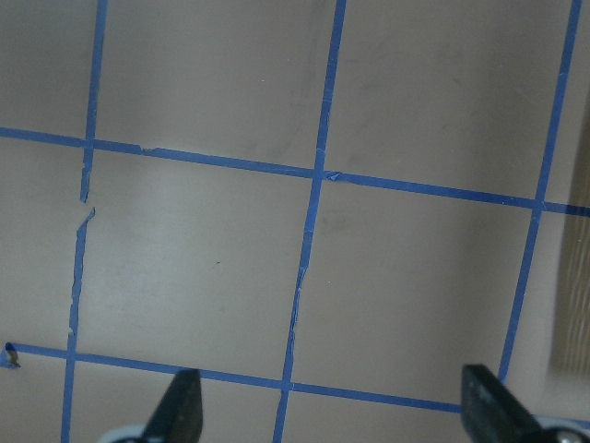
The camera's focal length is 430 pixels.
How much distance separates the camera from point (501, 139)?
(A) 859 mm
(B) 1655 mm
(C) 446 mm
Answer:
(C) 446 mm
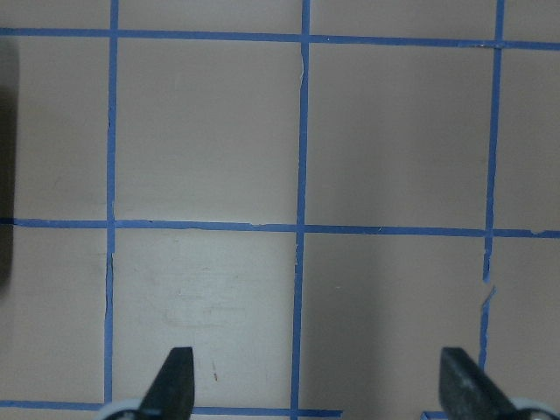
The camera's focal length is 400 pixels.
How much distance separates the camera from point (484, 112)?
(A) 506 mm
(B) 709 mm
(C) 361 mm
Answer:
(A) 506 mm
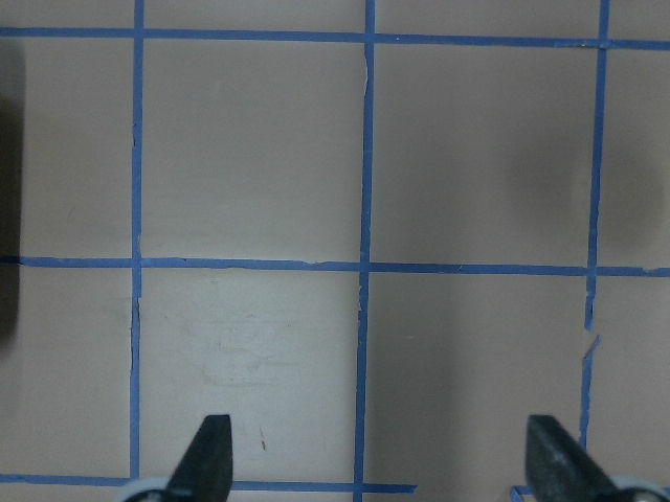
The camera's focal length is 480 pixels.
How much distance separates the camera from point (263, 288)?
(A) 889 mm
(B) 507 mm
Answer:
(B) 507 mm
